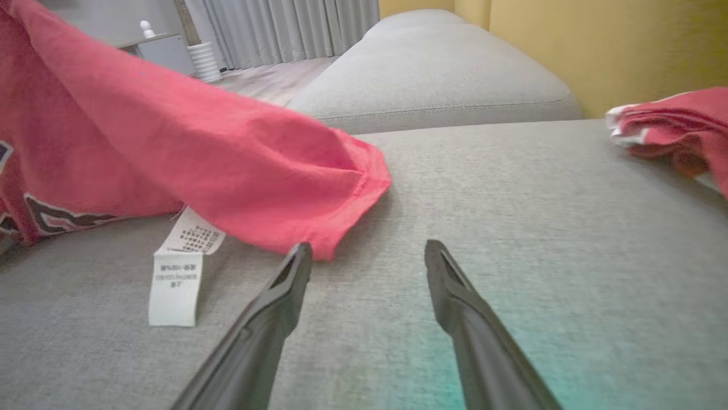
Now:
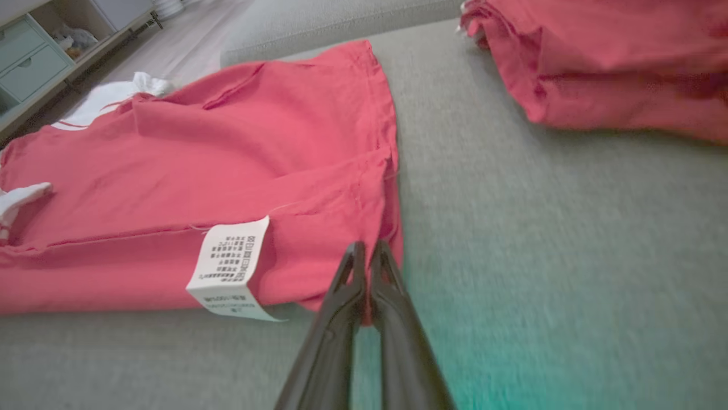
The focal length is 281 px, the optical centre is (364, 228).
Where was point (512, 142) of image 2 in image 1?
out of view
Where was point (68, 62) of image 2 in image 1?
hidden
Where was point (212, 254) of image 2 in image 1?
moved
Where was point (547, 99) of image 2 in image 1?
out of view
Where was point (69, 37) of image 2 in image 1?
hidden
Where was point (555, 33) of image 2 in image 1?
out of view
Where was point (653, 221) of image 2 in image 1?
out of view
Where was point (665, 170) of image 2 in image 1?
out of view
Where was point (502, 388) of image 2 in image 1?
out of view
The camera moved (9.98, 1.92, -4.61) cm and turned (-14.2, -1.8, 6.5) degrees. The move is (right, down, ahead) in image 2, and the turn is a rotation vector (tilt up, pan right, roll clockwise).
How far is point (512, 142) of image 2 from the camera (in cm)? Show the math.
Match in image 1: out of view, so can't triangulate
Depth ≈ 15.0 cm
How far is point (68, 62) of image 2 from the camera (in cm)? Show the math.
Match in image 1: hidden, so can't triangulate
Depth ≈ 161.0 cm
